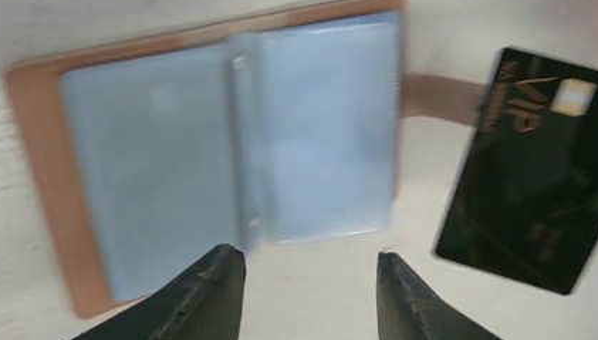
Depth of the card located at [553, 168] from the viewer (cm)? Leave out the unit.
19.7
I'd like the distance from the camera to point [12, 307]. (Unit: cm) Leave out the unit.
23.1
If I'm looking through this camera, how far away is point [80, 110] (cm)? Leave out the unit.
21.5
Camera-to-point [523, 74] range (cm)? Leave out the unit.
18.9
Tell me the distance from the viewpoint to point [137, 162]. (Unit: cm) Leave out the unit.
23.4
